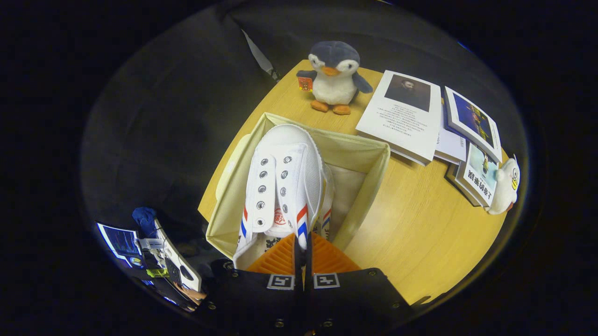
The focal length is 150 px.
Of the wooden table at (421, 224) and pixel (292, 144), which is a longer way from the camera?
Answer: the wooden table at (421, 224)
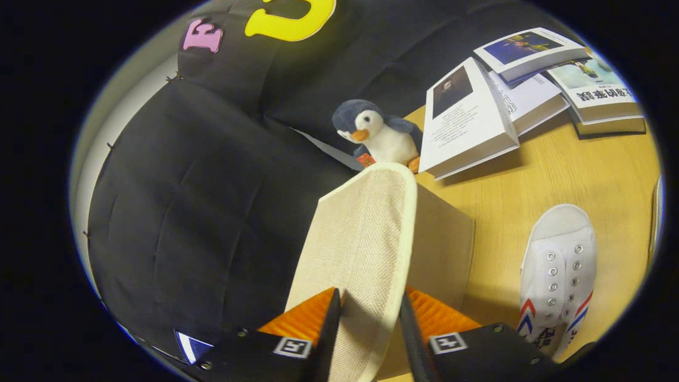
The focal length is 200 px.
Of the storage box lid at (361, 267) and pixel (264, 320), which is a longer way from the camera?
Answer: pixel (264, 320)
